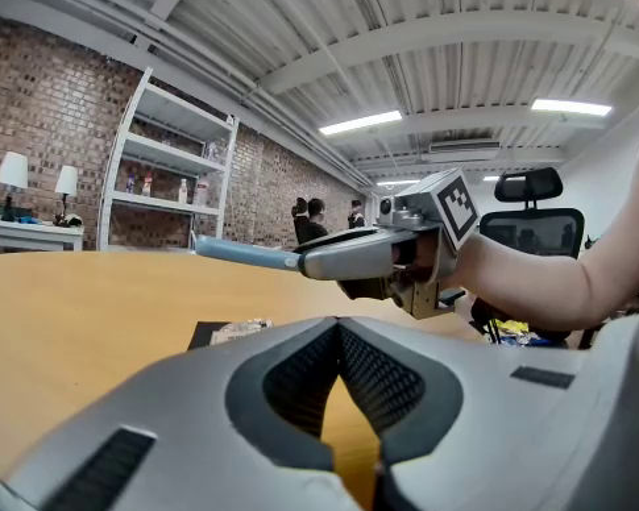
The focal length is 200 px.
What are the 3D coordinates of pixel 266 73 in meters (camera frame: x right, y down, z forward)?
(-0.742, -2.331, 1.889)

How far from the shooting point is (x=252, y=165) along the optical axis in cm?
256.5

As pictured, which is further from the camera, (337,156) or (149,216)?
(337,156)

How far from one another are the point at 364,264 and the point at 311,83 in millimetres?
3036

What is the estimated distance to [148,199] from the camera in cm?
115.0

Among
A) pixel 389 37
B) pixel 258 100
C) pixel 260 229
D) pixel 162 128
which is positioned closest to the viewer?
pixel 389 37

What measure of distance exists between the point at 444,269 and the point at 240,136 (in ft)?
9.646

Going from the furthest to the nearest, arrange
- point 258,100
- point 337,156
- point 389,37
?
point 337,156, point 258,100, point 389,37

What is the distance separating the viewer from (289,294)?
16.74 inches

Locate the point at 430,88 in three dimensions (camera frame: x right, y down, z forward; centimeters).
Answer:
(153.4, -225.0, 189.9)

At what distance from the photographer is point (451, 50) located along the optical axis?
1176mm

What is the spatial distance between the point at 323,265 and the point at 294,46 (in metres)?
2.644

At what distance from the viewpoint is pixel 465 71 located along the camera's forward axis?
4.623ft

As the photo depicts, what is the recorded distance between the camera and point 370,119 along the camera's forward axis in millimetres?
2022

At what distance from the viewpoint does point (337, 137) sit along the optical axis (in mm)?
3224

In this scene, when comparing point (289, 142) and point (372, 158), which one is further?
point (372, 158)

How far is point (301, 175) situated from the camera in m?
3.478

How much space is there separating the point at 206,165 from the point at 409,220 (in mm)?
1873

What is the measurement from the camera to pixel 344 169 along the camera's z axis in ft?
14.502

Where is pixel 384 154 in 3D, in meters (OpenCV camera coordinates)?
(1.559, -2.401, 4.225)

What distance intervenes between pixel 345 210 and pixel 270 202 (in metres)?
2.698

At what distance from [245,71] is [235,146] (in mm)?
1034

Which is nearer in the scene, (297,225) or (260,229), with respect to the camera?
(297,225)
